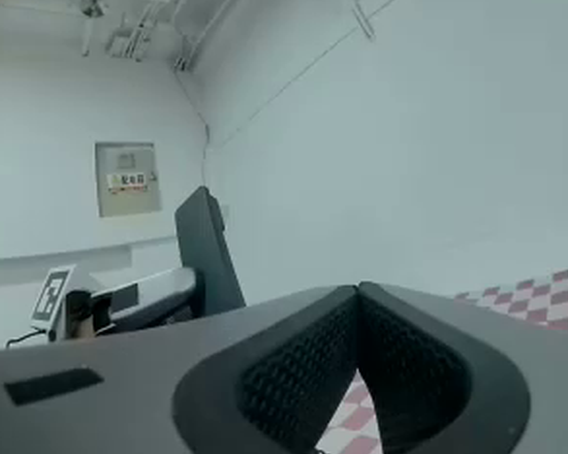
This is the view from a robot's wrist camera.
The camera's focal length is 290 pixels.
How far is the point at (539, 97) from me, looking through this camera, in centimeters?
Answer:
69.4 centimeters
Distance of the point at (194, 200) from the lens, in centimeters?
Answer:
27.5 centimeters
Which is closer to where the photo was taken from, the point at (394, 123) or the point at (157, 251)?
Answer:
The point at (394, 123)
